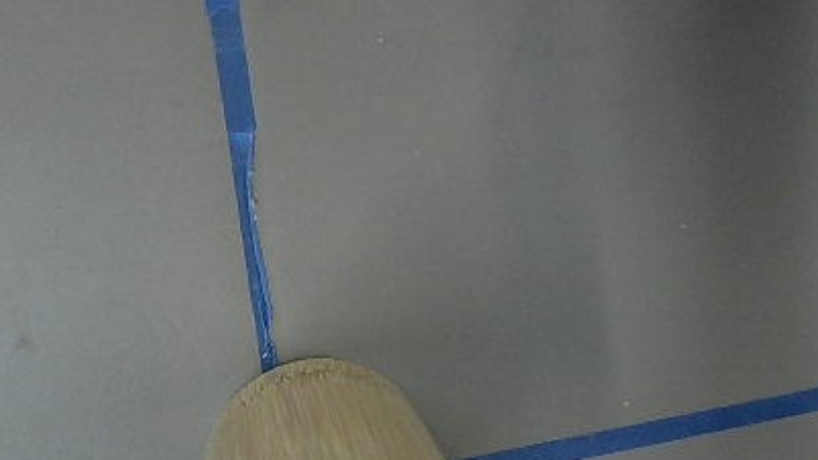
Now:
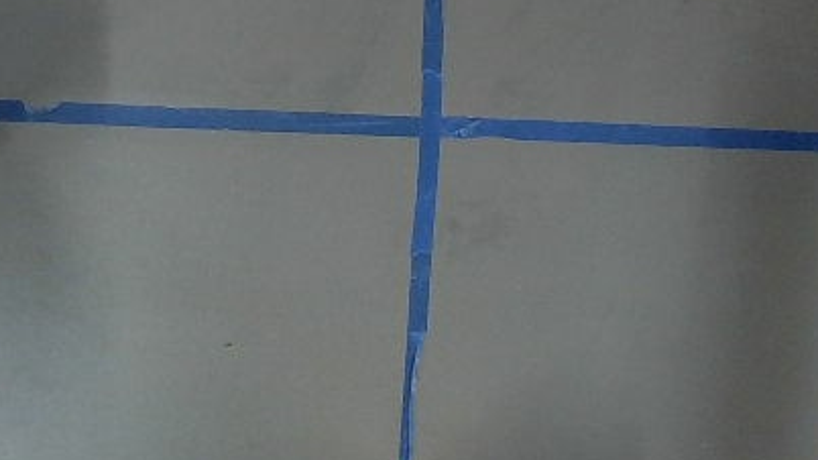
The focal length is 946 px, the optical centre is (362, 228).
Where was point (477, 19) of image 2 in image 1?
out of view
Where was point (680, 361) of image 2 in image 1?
[633, 112]
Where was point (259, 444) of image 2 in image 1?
[41, 338]
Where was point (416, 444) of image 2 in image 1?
[274, 297]
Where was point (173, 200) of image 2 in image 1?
out of view
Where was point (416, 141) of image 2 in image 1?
out of view
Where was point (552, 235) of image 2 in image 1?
out of view
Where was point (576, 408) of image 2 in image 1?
[496, 205]
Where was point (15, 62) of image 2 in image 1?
out of view
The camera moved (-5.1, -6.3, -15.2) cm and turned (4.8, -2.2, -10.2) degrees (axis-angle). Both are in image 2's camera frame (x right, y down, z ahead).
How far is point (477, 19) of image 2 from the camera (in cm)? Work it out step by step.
Same point in image 1: out of view, so can't triangulate
Depth by eye ≈ 44.9 cm
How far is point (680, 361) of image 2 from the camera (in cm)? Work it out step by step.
Same point in image 1: (633, 112)
Lens distortion: small
With the camera's turn undone = (633, 112) rotated by (-4.8, 2.2, 10.2) degrees = (681, 244)
Shift in y = 244 - 361 = -117 px
Pixels from centre = 244 - 228 = 16 px
Depth = (focal length · move down - pixels from centre · move ahead) / shift = (946 · (-6.3) - 16 · (-15.2)) / (-117) = (-5959.8 - (-243.2)) / (-117) = -5716.6 / (-117) = 48.9 cm
